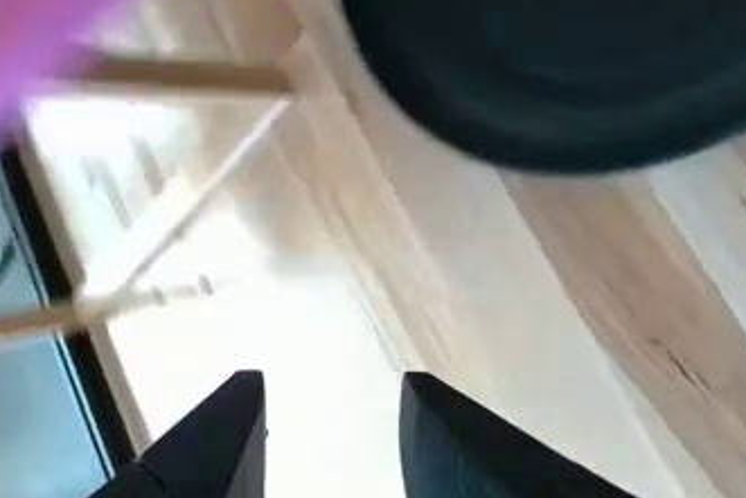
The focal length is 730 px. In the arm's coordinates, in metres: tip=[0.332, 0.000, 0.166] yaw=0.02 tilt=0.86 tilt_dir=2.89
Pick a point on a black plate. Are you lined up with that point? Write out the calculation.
Black plate: at (602, 12)
Where the gripper would land, going straight down: (734, 287)
Error right in the image ≈ -0.040 m
Error up in the image ≈ 0.087 m
Image right, in the arm's axes = (cos(yaw), sin(yaw)) = (cos(0.02), sin(0.02)) = (1.000, 0.020)
Image up, in the arm's axes = (-sin(yaw), cos(yaw)) = (-0.020, 1.000)
Move = error right × image right + error up × image up = -0.040 × (1.000, 0.020) + 0.087 × (-0.020, 1.000) = (-0.042, 0.086) m
Goal = tip + move = (0.332, 0.000) + (-0.042, 0.086) = (0.290, 0.086) m
Length of the move = √((-0.042)² + 0.086²) = 0.096 m
Lined up (within 0.02 m)? 0.096 ≥ 0.02, so no
